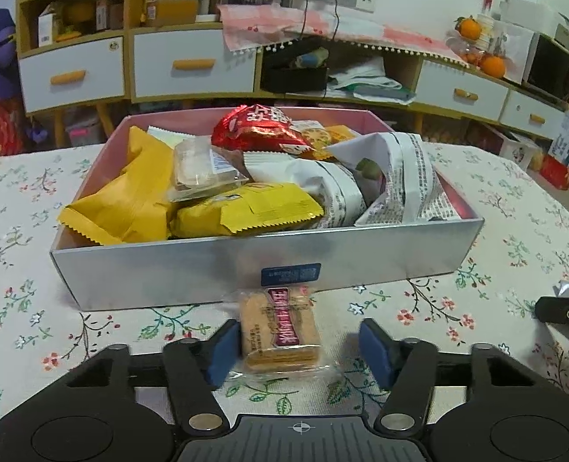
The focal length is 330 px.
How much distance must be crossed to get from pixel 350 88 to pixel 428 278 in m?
0.92

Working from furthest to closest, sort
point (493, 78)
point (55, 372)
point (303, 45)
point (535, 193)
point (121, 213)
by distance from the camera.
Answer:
point (493, 78) > point (303, 45) > point (535, 193) > point (121, 213) > point (55, 372)

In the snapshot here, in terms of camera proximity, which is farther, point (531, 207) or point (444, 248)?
point (531, 207)

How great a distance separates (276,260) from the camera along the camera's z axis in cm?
16.5

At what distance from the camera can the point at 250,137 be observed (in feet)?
0.67

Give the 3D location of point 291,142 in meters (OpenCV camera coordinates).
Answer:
(0.005, -0.058, 0.210)

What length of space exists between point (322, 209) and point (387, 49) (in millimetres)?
980

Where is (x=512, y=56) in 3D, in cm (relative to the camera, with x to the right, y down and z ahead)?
(94.5, -76.1, 99.1)

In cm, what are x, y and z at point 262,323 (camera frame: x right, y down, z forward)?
(-1.0, 4.0, 14.0)

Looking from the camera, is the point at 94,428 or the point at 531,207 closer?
the point at 94,428

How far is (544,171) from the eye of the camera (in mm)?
1304

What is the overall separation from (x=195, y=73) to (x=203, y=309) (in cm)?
88.1

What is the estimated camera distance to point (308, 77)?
3.030 feet

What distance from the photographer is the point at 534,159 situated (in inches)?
50.28

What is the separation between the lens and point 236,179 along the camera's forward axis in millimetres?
189

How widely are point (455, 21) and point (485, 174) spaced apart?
4.012 ft

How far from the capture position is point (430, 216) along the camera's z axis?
190 millimetres

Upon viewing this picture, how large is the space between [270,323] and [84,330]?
109 mm

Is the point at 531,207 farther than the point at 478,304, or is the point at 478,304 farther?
the point at 531,207

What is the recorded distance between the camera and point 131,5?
0.70 metres

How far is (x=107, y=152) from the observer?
0.750 feet

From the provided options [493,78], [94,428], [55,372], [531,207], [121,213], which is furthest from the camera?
[493,78]

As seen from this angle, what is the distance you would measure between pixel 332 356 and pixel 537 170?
5.852ft
